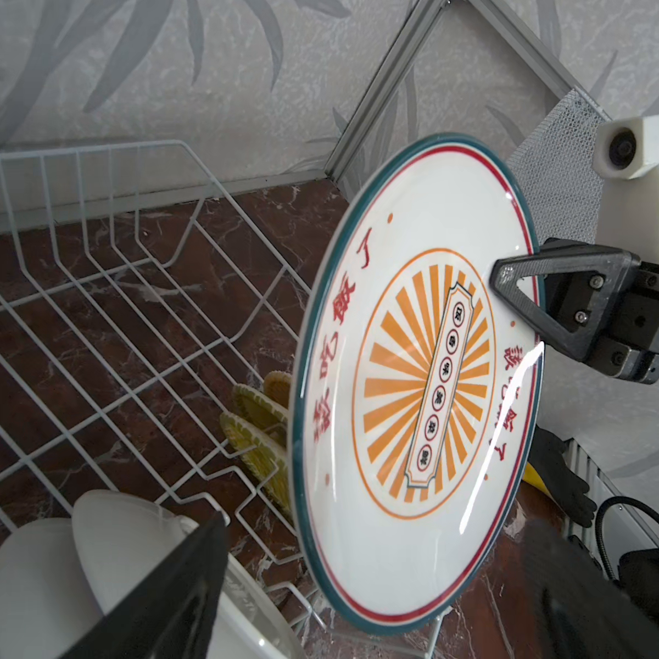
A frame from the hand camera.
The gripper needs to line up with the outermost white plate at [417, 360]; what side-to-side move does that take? 2.0 centimetres right
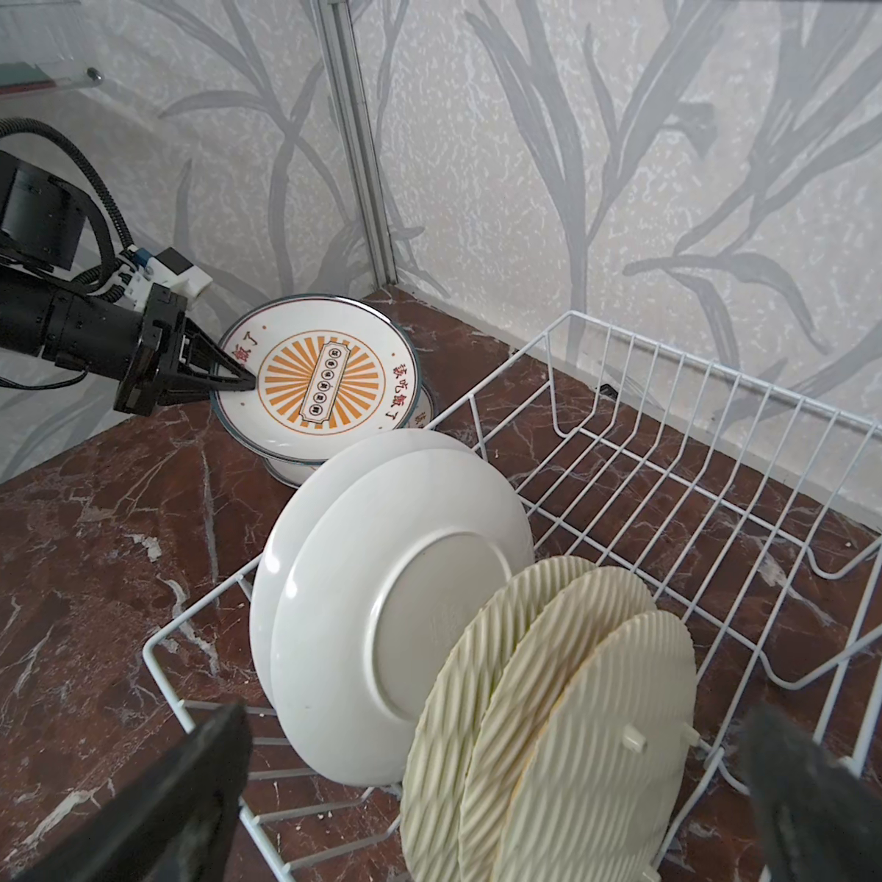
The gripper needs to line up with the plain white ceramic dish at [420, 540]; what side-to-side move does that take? 4.2 centimetres left
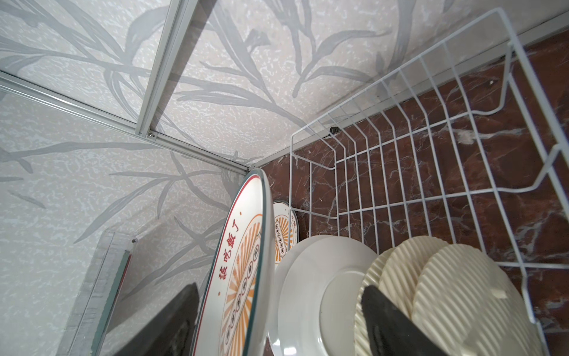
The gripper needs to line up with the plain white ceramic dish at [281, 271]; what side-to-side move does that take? 0.3 centimetres right
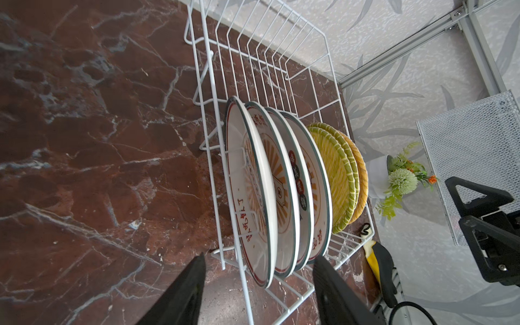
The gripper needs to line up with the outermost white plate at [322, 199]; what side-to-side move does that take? 6.1 centimetres right
